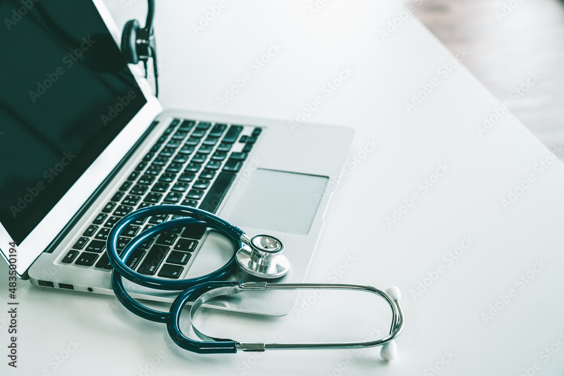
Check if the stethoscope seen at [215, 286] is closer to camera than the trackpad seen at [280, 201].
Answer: yes
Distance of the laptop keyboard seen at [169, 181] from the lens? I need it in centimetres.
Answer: The laptop keyboard seen at [169, 181] sits about 78.3 cm away.
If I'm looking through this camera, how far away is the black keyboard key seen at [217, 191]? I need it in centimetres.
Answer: 77.1 cm or so.
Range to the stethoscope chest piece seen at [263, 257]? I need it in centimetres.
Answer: Roughly 65.8 cm.
